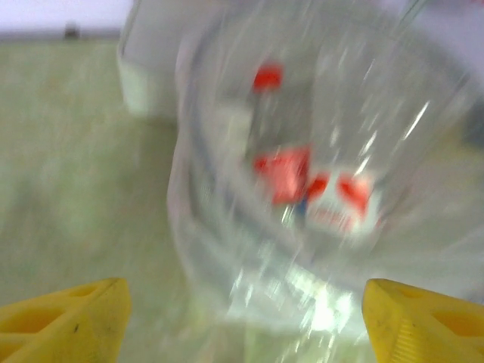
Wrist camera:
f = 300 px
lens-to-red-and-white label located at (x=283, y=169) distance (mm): 282
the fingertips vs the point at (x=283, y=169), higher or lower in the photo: lower
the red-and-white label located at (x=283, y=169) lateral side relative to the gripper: right
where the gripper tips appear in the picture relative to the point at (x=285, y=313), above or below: above
